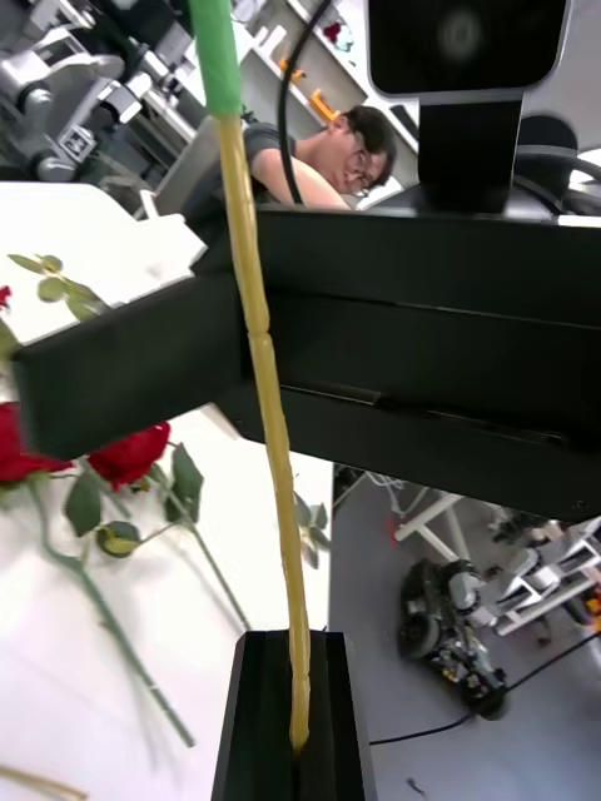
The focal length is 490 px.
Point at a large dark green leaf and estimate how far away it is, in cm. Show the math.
Pixel: (82, 507)
Edge pixels: (82, 472), (82, 535)
Span in the image = 535 - 472 = 63 px
Physical span ≈ 5.1 cm
Depth = focal length × physical span / span in the image = 490 × 5.1 / 63 = 39.7 cm
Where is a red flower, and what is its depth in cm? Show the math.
Pixel: (134, 457)
Edge pixels: (101, 473), (166, 442)
Span in the image = √((166 - 101)² + (473 - 442)²) = 72 px
Physical span ≈ 7.0 cm
Depth = focal length × physical span / span in the image = 490 × 7.0 / 72 = 47.6 cm
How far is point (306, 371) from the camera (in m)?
0.12
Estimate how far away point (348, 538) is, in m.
2.45
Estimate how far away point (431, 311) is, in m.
0.10
